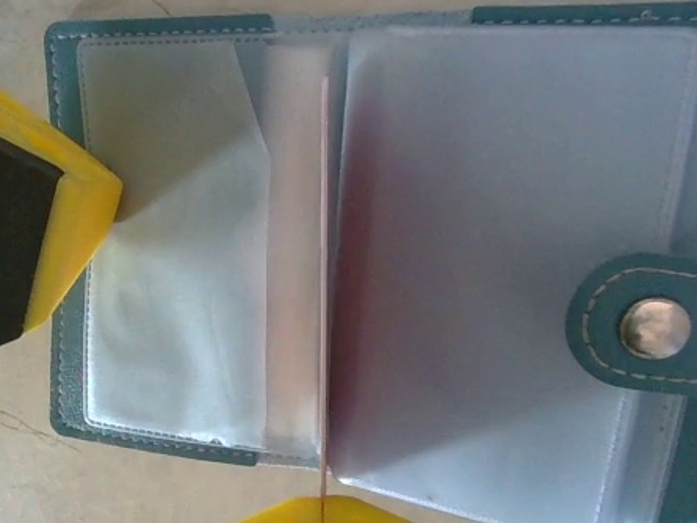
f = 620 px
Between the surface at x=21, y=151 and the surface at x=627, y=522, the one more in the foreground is the surface at x=21, y=151.
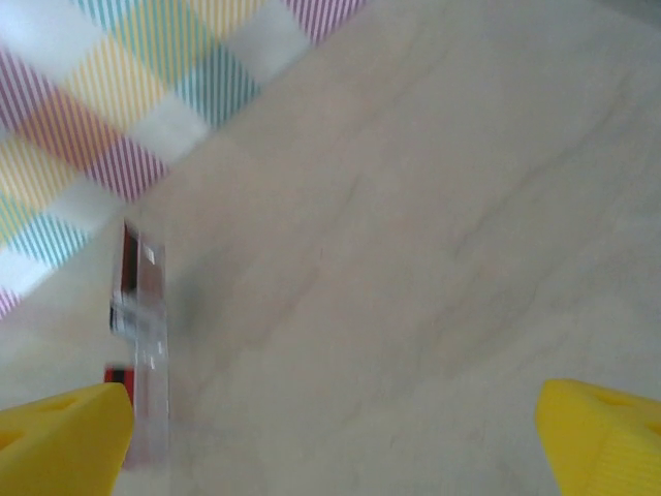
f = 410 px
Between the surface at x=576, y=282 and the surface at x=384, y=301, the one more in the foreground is the surface at x=576, y=282.
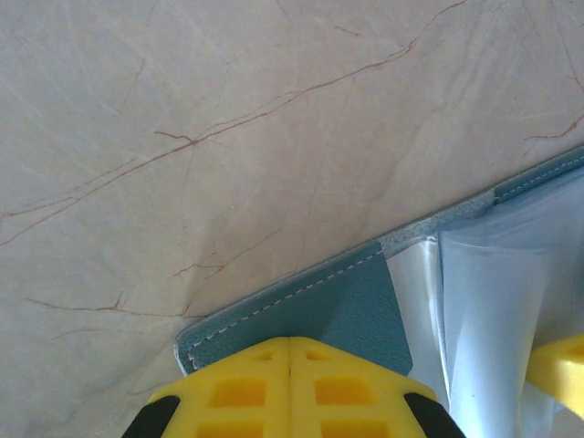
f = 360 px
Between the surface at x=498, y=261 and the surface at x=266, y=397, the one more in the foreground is the surface at x=266, y=397.
